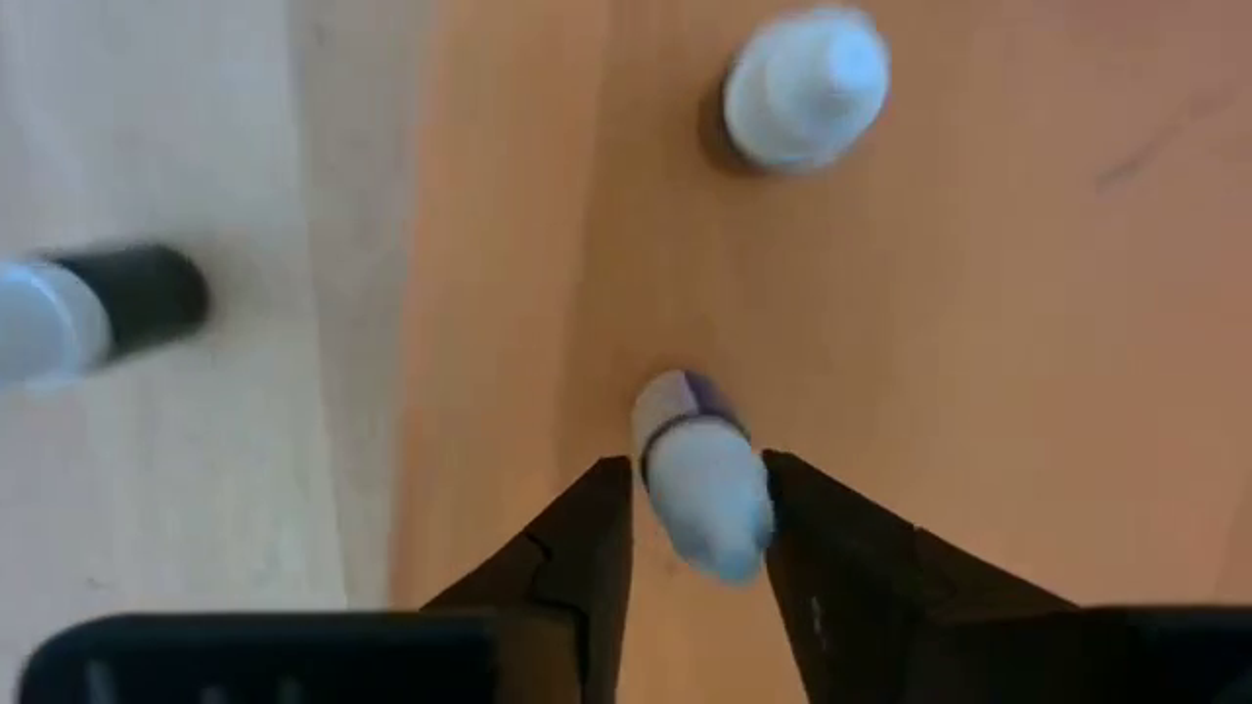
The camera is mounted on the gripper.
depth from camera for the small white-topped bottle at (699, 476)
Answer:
9.1 centimetres
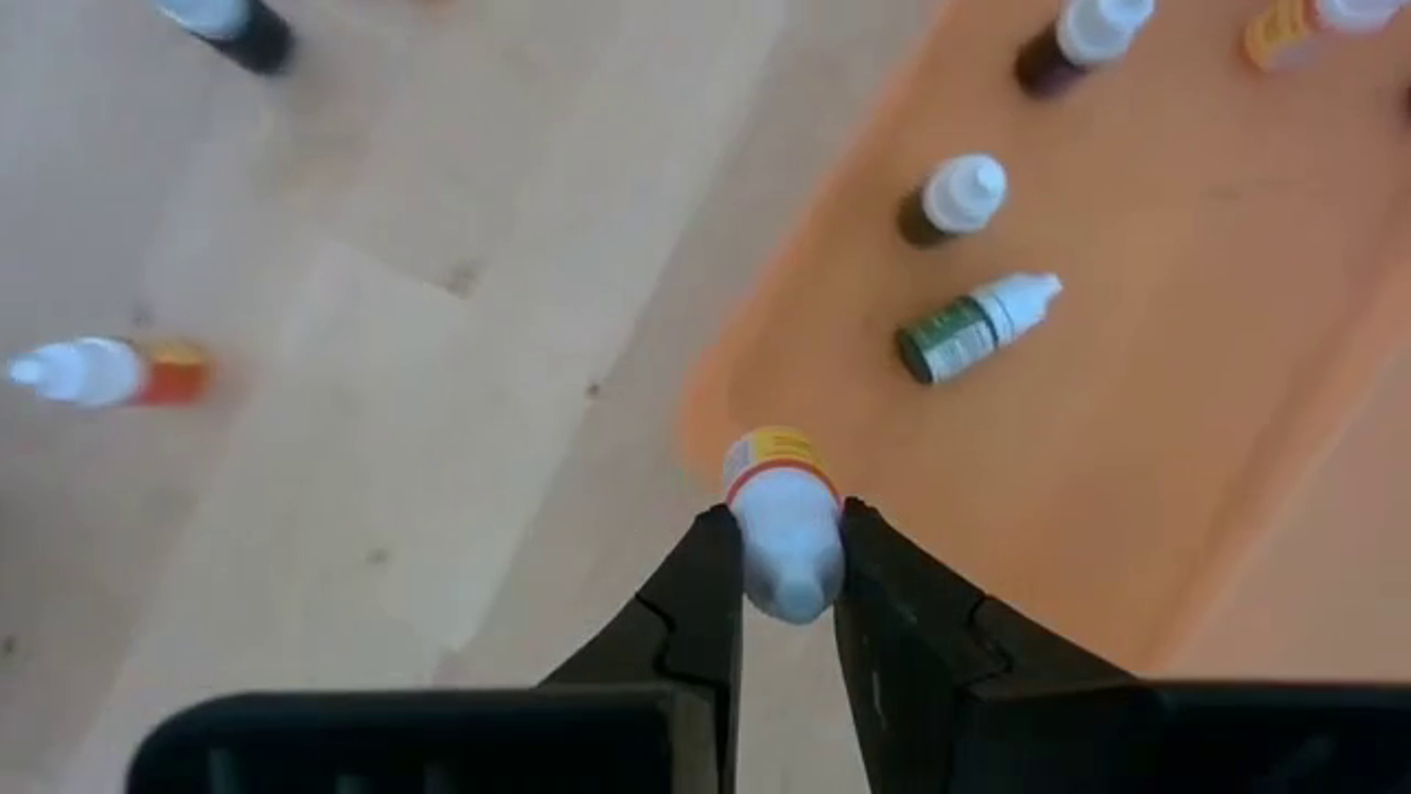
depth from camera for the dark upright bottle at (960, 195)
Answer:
19.8 centimetres
